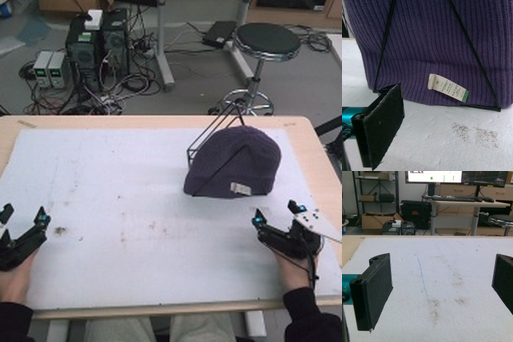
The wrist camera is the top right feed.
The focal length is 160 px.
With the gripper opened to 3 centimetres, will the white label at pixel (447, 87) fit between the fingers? yep
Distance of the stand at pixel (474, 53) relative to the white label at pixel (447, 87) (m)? 0.058 metres
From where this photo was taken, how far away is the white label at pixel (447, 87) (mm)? 203 millimetres
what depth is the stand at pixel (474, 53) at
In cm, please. 17.1 centimetres
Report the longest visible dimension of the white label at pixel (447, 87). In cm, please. 5.7 centimetres
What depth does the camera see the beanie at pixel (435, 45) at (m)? 0.191 metres
